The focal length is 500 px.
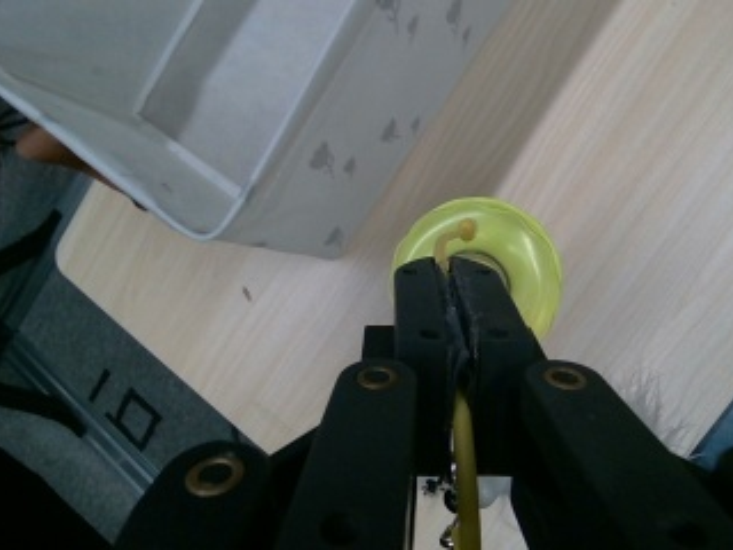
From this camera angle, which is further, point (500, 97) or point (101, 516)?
point (101, 516)

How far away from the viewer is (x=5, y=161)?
1.44m

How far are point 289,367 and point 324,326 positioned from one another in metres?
0.05

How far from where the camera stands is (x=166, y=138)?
0.51 metres

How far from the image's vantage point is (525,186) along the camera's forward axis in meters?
0.40

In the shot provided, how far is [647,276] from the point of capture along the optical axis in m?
0.37

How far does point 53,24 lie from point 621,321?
1.674 feet

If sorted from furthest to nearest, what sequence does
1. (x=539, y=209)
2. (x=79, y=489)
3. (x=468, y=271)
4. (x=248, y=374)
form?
(x=79, y=489), (x=248, y=374), (x=539, y=209), (x=468, y=271)

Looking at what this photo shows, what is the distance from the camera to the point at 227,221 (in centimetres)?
26.7

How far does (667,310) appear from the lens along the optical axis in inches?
14.54

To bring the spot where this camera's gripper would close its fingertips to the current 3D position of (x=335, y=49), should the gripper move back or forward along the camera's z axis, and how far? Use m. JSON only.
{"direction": "forward", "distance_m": 0.140}

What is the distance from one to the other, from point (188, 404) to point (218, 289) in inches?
33.18

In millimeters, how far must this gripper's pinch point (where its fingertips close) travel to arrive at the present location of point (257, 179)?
178

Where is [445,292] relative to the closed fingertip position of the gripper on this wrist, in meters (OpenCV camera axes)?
(0.003, -0.003, 0.013)

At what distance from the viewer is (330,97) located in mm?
277

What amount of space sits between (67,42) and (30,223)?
1180mm

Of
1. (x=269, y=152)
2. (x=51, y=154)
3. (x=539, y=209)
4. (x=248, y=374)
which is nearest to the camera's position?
(x=269, y=152)

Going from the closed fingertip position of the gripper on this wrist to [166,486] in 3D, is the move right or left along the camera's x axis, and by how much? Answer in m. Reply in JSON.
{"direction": "left", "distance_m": 0.039}

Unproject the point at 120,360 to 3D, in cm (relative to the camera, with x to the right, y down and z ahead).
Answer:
(-62.1, 21.8, 129.7)

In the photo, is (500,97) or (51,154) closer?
(51,154)

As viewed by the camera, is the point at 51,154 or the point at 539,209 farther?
the point at 539,209

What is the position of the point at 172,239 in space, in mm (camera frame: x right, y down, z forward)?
(-193, -36, 510)

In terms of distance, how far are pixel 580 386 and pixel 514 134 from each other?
372 mm

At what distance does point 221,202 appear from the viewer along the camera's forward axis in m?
0.41

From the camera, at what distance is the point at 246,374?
18.98 inches

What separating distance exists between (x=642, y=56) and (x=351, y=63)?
255 millimetres

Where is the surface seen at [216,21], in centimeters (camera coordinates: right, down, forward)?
(-14.5, -24.6, 49.1)
